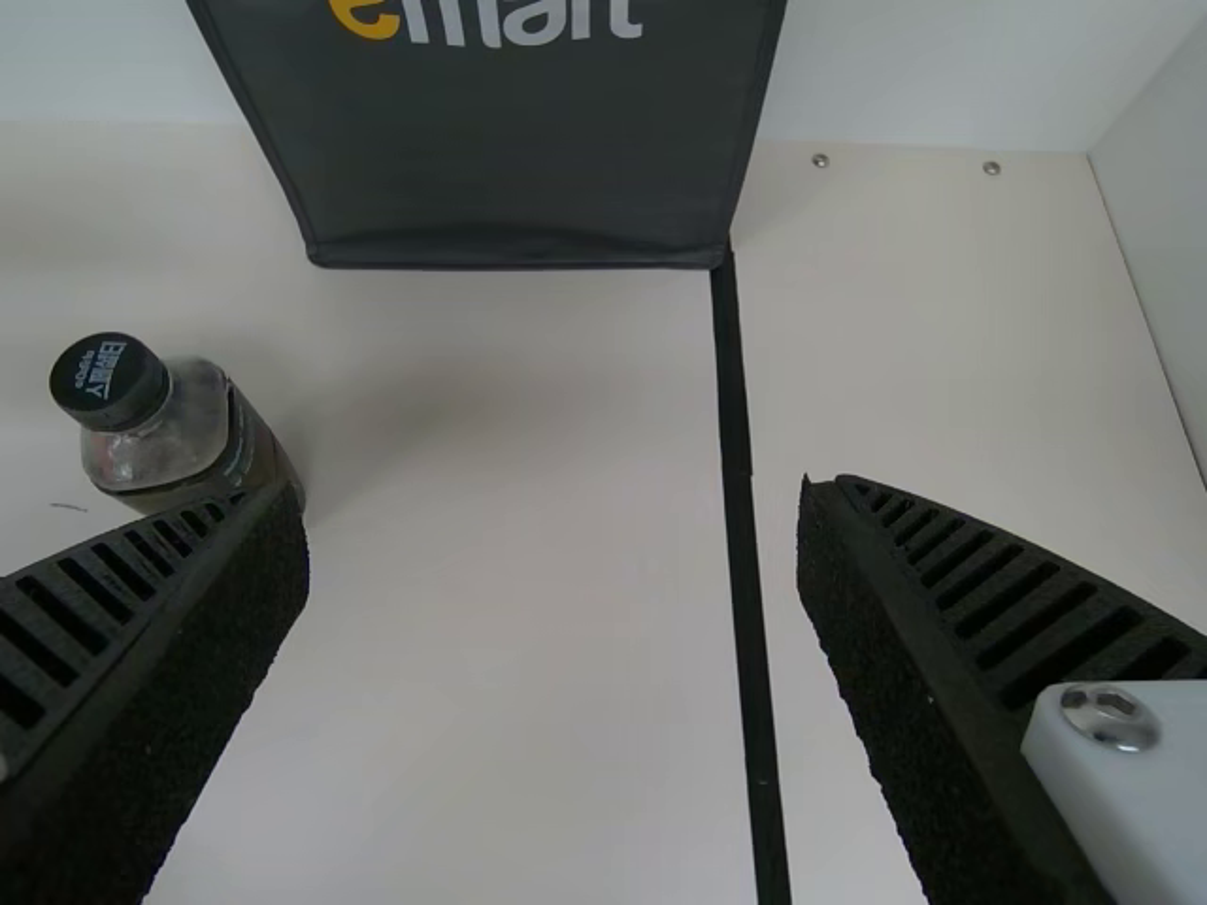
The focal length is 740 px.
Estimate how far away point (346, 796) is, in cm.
38.2
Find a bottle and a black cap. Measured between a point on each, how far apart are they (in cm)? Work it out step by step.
Bottle: pixel (174, 434), depth ≈ 32.7 cm
Black cap: pixel (110, 381), depth ≈ 29.9 cm
Offset in the image plane ≈ 2.3 cm
Depth offset = 32.7 − 29.9 = 2.8 cm
Distance = √(offset in the image plane² + depth offset²) = √(2.3² + 2.8²) = 3.6 cm
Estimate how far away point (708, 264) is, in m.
0.531
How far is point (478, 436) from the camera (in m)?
0.473
